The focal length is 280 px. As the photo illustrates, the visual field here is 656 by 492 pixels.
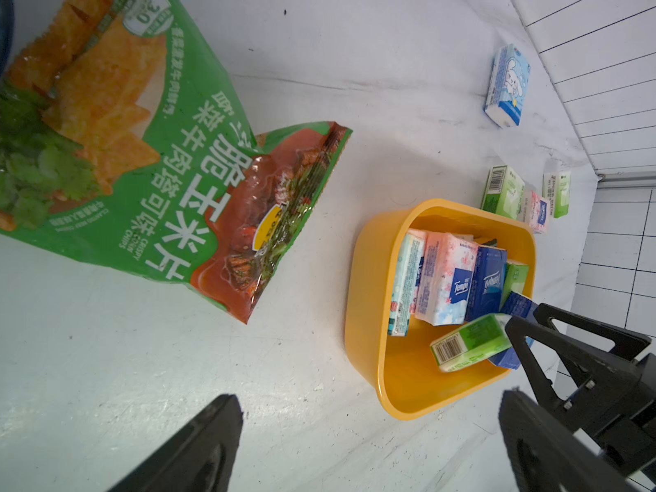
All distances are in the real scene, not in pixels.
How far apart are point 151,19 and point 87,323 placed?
14.0cm

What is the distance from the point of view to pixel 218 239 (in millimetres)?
141

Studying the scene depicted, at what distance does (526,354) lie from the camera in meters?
0.209

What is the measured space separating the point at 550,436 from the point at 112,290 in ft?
0.657

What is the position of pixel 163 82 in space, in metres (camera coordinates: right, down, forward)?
(-0.066, -0.063, 0.123)

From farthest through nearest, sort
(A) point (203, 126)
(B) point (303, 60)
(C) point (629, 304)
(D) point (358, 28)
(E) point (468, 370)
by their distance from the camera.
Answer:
(C) point (629, 304)
(E) point (468, 370)
(D) point (358, 28)
(B) point (303, 60)
(A) point (203, 126)

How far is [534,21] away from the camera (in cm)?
36.3

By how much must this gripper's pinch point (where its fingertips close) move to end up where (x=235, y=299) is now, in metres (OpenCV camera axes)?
(-0.064, -0.023, 0.070)

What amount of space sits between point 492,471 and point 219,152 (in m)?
0.618

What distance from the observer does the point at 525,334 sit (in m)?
0.202

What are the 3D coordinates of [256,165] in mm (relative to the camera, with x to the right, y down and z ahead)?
(-31, -34, 130)

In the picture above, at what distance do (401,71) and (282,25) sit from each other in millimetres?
114

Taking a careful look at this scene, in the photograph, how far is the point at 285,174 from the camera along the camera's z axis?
5.62 inches

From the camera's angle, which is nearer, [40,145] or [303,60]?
[40,145]

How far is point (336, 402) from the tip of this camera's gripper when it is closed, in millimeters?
179

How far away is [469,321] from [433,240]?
0.088m

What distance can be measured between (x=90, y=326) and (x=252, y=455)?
0.139 m

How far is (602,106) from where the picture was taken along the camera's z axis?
1.450 ft

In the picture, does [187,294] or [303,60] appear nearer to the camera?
[187,294]

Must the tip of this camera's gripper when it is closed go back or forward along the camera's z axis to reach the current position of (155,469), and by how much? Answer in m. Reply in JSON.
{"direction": "back", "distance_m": 0.026}

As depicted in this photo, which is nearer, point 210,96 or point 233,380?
point 210,96

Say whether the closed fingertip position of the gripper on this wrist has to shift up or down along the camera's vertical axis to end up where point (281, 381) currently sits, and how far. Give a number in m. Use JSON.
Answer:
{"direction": "down", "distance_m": 0.049}

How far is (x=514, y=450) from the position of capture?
7.8 centimetres

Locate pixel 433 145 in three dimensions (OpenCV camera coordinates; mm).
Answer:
(113, -100, 283)

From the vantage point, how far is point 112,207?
0.131m

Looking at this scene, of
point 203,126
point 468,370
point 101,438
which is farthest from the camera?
point 468,370

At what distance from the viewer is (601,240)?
2.012 ft
